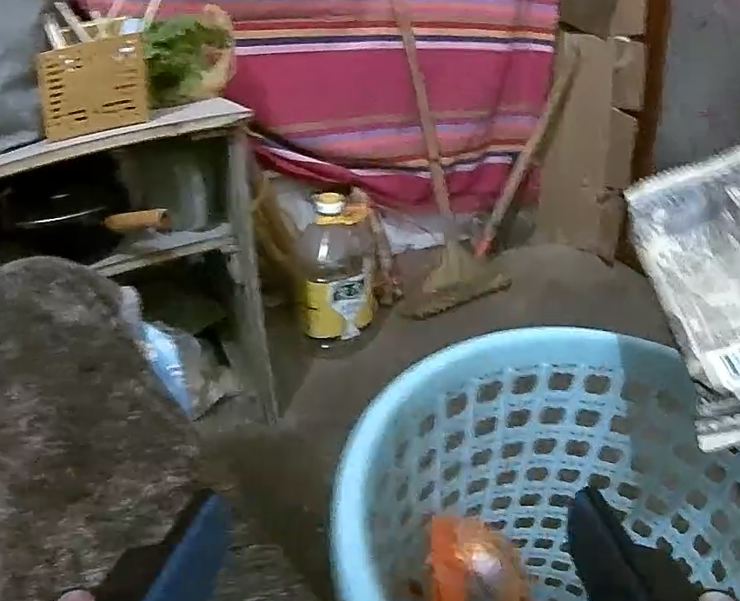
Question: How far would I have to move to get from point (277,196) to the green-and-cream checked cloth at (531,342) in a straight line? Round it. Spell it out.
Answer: Not in the image.

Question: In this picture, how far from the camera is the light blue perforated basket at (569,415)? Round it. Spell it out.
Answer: Thirty centimetres.

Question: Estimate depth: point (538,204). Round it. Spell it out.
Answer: One hundred sixty-one centimetres.

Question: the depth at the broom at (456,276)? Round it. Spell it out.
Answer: One hundred thirty-four centimetres.

